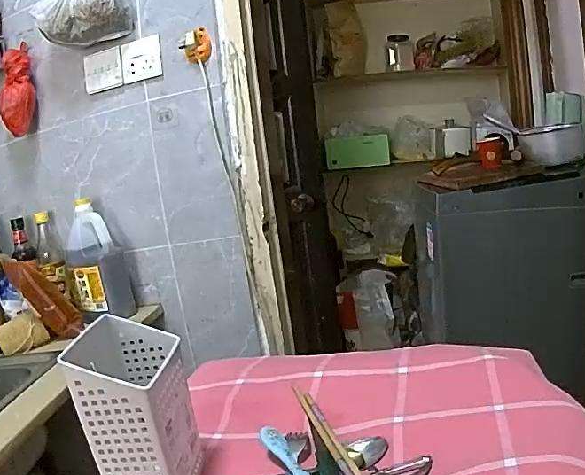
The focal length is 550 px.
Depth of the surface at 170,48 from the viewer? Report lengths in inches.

I'd say 39.7 in.

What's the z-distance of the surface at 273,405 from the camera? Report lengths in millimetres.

The depth is 606 mm.

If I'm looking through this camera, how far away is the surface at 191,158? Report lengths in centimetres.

Somewhere near 104.6 cm.

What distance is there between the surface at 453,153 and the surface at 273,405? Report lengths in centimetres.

171.3 cm

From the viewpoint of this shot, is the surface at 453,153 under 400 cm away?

Yep.

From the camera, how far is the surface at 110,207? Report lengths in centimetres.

Close to 109.7 cm.

